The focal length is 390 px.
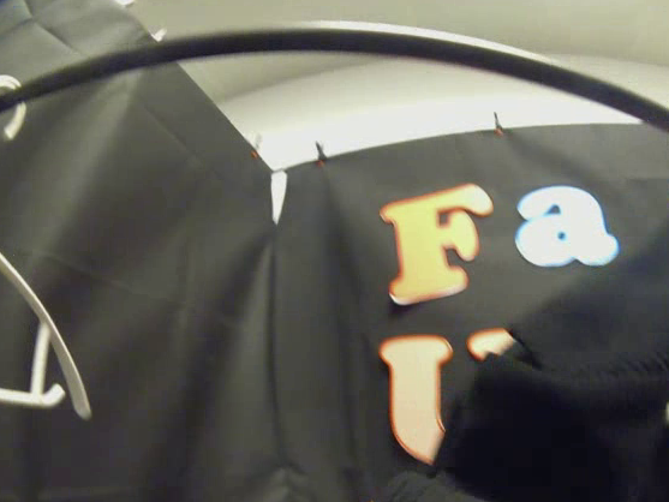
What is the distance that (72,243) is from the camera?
0.529 m

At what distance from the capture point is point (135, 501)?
397 millimetres

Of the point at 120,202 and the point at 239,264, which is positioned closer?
the point at 120,202

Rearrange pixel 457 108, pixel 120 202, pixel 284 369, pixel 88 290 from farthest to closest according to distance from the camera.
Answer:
pixel 457 108 > pixel 284 369 > pixel 120 202 > pixel 88 290

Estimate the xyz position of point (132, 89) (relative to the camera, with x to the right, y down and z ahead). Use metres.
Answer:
(-0.492, -0.466, 0.755)

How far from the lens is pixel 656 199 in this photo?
2.291 feet

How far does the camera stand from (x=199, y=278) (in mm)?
795

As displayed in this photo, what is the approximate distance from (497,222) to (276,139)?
101.6cm

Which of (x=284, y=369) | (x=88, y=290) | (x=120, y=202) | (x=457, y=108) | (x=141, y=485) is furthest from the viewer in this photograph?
(x=457, y=108)

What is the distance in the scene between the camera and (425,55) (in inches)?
6.28

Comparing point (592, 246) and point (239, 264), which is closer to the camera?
point (592, 246)

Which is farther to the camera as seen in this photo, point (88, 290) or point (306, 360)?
point (306, 360)

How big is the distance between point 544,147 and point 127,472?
49.76 inches

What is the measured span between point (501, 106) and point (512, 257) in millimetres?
766

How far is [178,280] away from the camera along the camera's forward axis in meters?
0.733

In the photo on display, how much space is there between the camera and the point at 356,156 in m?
1.249

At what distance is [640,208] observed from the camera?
2.313 feet

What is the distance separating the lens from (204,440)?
58.9cm

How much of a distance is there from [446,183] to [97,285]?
34.22 inches

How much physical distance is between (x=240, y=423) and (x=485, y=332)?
1.783ft

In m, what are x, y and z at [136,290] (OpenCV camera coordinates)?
(-0.357, 0.059, 0.624)

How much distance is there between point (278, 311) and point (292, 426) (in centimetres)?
32.8

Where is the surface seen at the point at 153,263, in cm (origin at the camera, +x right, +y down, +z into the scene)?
(-35.0, 1.1, 68.6)
